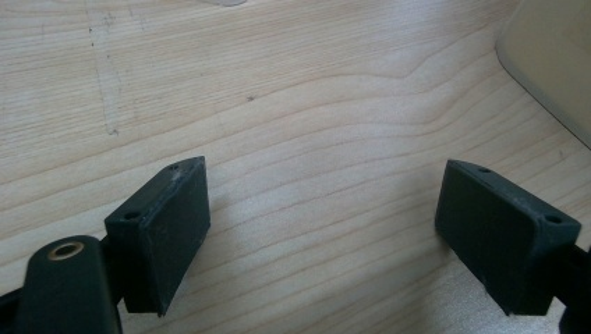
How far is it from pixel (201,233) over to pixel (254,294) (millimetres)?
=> About 25 millimetres, straight-line.
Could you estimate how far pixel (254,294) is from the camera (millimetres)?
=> Pixel (254,294) sits about 91 millimetres away.
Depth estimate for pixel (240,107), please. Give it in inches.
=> The depth is 4.9 inches.
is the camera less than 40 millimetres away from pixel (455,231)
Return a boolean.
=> False
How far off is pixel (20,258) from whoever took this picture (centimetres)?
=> Roughly 9.6 centimetres from the viewpoint.
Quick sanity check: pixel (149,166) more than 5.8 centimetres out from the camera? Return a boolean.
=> True
